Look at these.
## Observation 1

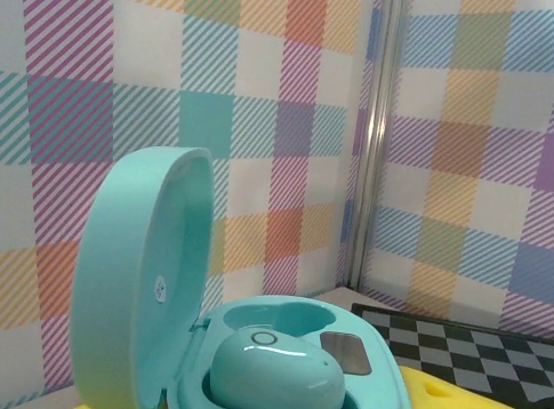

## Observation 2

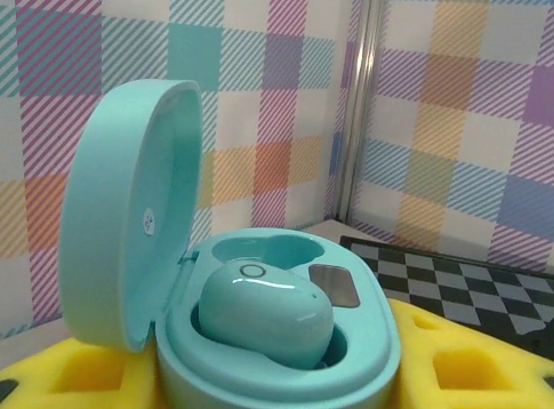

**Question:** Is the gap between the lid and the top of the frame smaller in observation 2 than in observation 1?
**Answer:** Yes.

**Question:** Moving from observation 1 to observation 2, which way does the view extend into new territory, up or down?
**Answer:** Down.

